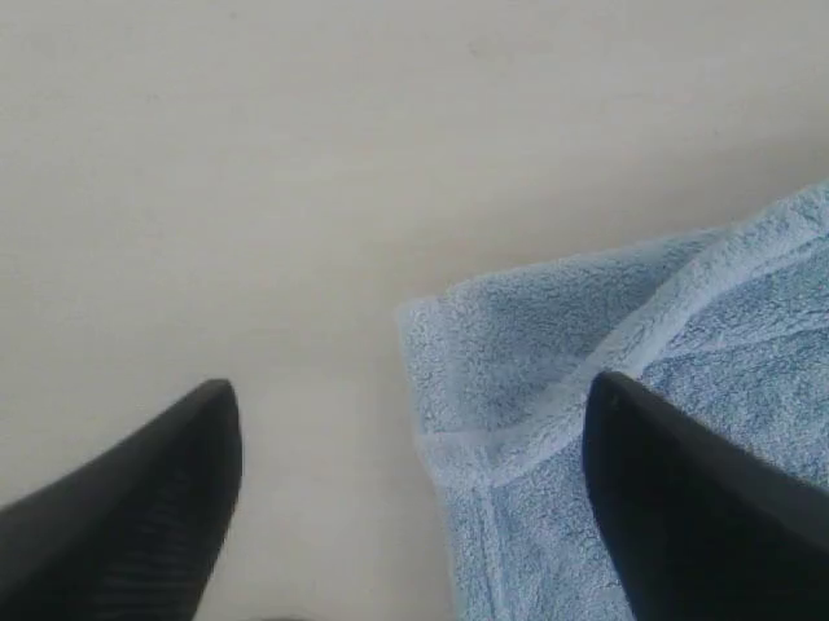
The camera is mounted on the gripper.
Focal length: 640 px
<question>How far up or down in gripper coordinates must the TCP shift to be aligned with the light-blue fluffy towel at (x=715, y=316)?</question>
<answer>down 2.7 centimeters</answer>
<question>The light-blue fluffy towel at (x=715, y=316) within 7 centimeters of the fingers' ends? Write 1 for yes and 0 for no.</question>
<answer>0</answer>
